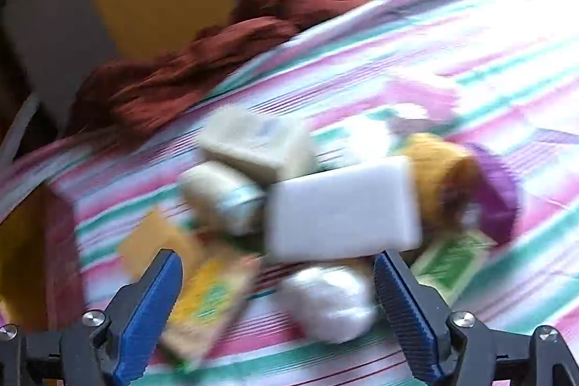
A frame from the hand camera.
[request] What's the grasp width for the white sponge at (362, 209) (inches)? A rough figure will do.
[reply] Close to 2 in.
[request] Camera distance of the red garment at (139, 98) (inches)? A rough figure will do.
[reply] Somewhere near 15 in.
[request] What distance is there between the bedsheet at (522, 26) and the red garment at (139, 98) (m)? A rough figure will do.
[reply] 0.52 m or so.
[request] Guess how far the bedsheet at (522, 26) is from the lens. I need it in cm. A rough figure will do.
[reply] Somewhere near 32 cm.
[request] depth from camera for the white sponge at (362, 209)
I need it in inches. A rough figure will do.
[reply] About 8 in from the camera.
